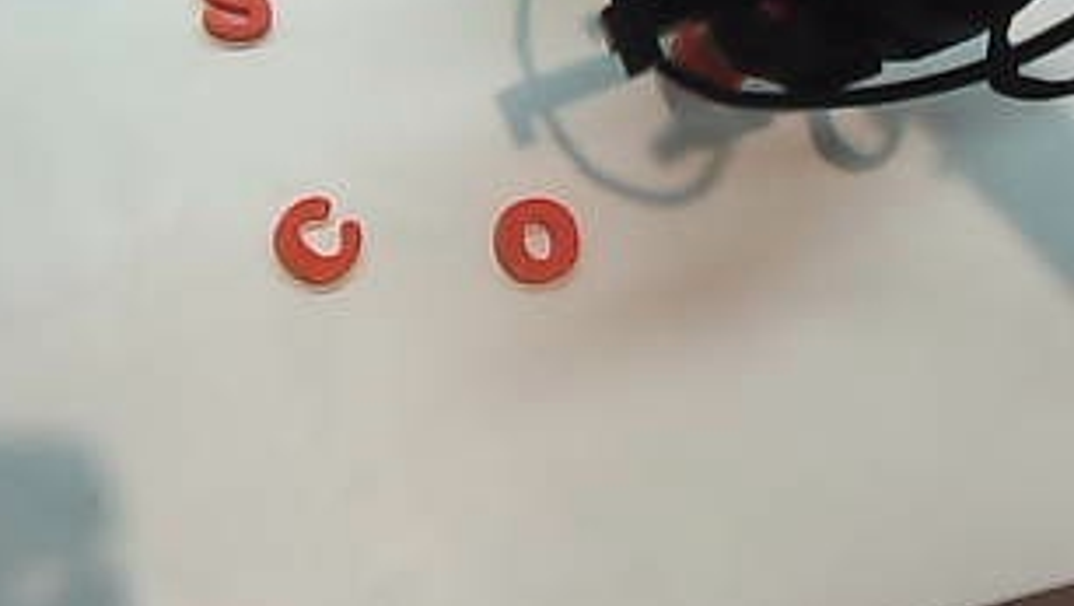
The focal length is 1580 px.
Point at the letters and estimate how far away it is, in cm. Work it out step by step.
Pixel: (316, 239)
Edges: (285, 211), (347, 272)
Size in the image = sqrt((347 - 285)^2 + (272 - 211)^2) = 87 px
Physical size: about 2.5 cm
Depth = focal length * physical size / size in the image = 1580 * 2.5 / 87 = 45.4 cm
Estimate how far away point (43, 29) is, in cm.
44.5
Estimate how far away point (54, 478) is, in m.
0.41
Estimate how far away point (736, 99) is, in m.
0.41
